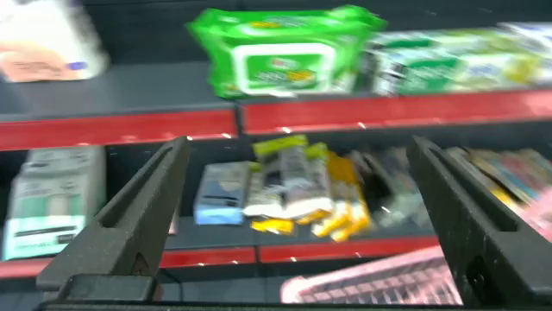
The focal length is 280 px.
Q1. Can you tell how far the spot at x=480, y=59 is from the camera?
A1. 37 cm or so.

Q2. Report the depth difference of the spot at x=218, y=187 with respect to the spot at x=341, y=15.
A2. 45 cm.

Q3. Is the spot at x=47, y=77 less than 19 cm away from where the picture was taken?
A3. No.

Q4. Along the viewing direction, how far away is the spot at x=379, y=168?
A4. I'd estimate 79 cm.

